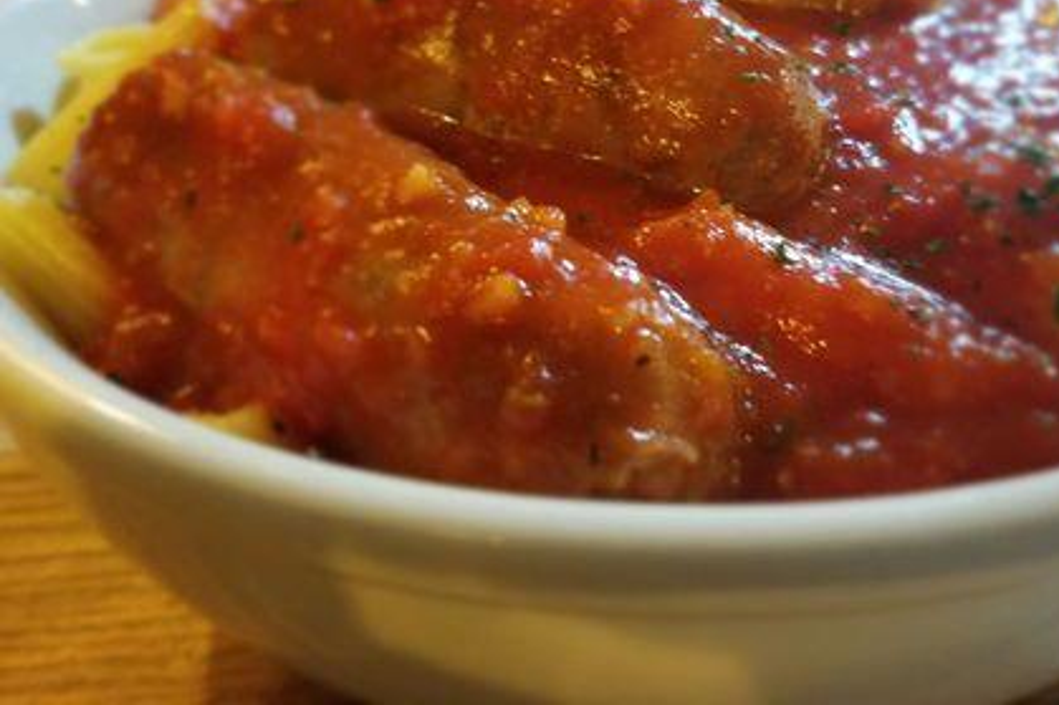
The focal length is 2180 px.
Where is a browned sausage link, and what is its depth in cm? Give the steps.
Position in the image: (398, 296)
Edge pixels: (84, 140), (731, 468)
Apparent size = √((731 - 84)² + (468 - 140)²) = 725 px
Actual size ≈ 10.5 cm
Depth = focal length × actual size / apparent size = 2180 × 10.5 / 725 = 31.6 cm
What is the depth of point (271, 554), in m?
0.274
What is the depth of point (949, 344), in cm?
32.2
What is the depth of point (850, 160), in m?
0.357
